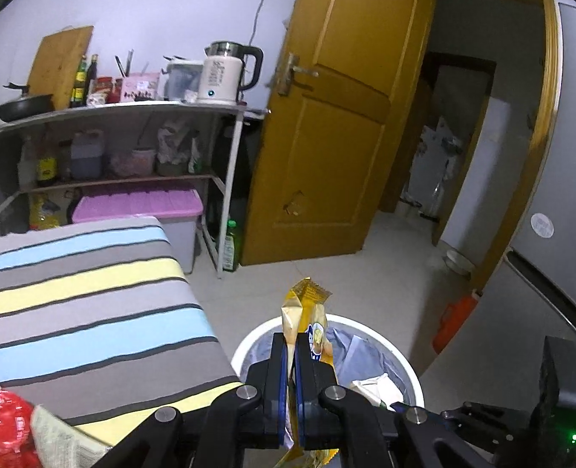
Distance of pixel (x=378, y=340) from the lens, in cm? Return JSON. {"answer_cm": 33.3}
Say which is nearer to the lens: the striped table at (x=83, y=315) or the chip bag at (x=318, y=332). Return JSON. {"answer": "chip bag"}
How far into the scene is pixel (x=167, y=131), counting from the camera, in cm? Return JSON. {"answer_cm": 89.8}
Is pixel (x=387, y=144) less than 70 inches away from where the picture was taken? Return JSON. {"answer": true}
